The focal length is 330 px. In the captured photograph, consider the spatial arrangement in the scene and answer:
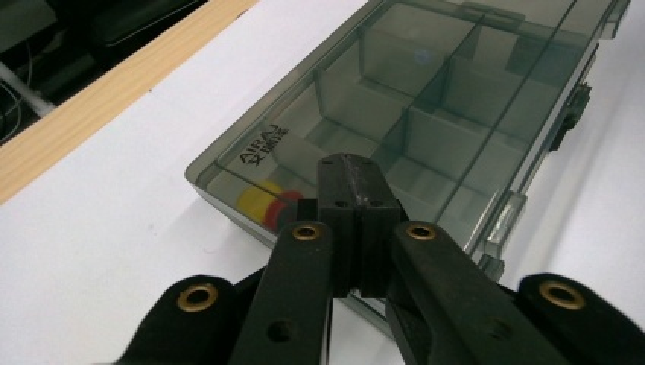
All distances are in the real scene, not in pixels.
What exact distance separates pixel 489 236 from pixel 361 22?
0.531 feet

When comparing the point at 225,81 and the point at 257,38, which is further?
the point at 257,38

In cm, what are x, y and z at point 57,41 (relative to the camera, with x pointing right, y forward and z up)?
(-126.3, 155.9, 67.0)

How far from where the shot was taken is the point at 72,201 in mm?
225

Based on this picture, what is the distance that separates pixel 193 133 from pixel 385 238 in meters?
0.203

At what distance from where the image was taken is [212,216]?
0.204 metres

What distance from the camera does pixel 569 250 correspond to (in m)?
0.165

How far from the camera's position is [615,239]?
0.165m

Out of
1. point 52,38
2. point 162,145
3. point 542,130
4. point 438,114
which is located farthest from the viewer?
point 52,38

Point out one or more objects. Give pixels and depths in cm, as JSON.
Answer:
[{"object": "lid", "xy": [425, 98], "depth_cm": 18.9}]

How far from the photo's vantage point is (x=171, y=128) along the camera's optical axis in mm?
251

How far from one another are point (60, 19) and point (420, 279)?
1.063 metres

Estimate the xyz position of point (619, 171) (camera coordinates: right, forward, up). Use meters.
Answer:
(0.168, 0.185, 0.006)

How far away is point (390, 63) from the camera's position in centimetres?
22.5

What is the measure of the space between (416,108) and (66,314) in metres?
0.222

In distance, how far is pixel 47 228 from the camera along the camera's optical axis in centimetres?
21.5

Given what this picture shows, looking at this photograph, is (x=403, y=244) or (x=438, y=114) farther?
(x=438, y=114)

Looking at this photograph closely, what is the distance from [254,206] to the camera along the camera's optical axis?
0.154 meters
